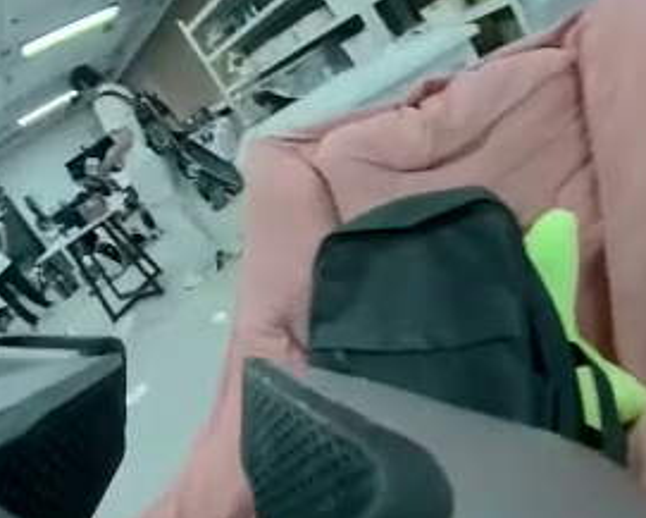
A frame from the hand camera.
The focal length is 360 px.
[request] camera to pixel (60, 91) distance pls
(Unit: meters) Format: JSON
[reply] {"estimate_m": 3.748}
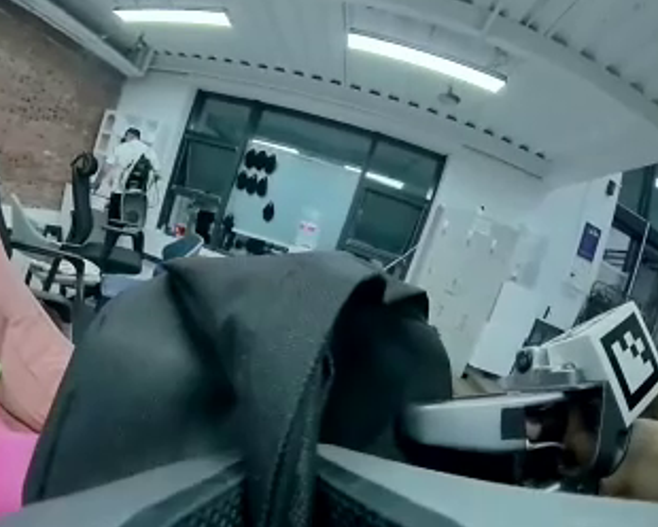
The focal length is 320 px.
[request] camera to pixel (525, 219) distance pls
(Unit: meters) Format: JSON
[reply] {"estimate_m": 4.101}
